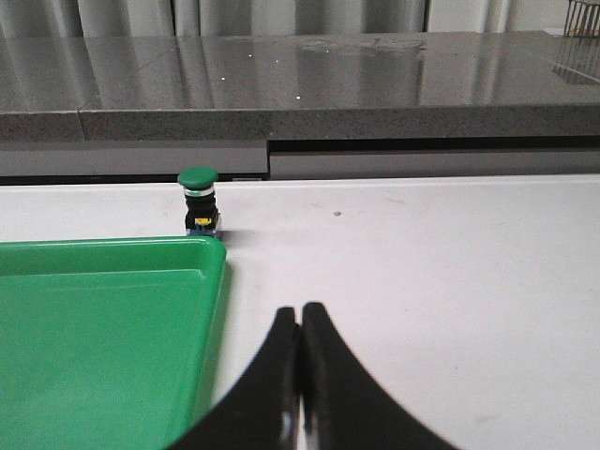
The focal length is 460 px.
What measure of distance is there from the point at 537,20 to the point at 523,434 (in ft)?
3.53

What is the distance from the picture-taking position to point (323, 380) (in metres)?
0.08

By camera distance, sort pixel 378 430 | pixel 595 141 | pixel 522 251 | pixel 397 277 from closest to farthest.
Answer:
pixel 378 430
pixel 397 277
pixel 522 251
pixel 595 141

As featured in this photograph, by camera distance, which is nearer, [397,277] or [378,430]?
[378,430]

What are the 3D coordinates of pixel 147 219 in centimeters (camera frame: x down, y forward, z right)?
(0.6, 51.6, -16.6)

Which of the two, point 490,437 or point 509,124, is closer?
point 490,437

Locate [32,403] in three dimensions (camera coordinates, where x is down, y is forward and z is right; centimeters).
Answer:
(12.3, 30.2, -17.2)

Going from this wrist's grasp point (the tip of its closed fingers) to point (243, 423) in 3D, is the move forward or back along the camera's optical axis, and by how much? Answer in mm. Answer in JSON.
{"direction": "back", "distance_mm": 50}

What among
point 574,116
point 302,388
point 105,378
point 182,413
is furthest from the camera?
point 574,116

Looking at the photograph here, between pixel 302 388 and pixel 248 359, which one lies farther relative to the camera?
pixel 248 359

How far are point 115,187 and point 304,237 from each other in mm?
267

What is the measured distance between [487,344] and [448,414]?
7.5 centimetres

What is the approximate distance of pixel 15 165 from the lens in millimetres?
590

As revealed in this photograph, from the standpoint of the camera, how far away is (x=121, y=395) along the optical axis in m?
0.31

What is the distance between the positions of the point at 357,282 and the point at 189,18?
2.780 feet

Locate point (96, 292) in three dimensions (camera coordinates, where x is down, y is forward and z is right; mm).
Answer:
(67, 402, -174)

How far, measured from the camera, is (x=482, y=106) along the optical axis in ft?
1.81

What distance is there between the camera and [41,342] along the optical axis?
35.0 cm

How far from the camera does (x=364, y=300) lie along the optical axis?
39.0 cm

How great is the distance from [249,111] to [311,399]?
0.49 m

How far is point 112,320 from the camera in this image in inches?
14.59

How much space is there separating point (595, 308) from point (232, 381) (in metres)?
0.30

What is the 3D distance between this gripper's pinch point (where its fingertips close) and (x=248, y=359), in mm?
232

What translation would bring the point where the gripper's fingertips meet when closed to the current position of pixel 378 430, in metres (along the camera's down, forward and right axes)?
(-0.002, -0.052, 0.008)

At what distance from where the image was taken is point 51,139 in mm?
562

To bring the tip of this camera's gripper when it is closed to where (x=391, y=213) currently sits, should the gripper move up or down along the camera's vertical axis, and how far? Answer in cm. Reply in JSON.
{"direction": "up", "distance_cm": 3.3}

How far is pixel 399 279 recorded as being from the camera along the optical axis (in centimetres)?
41.4
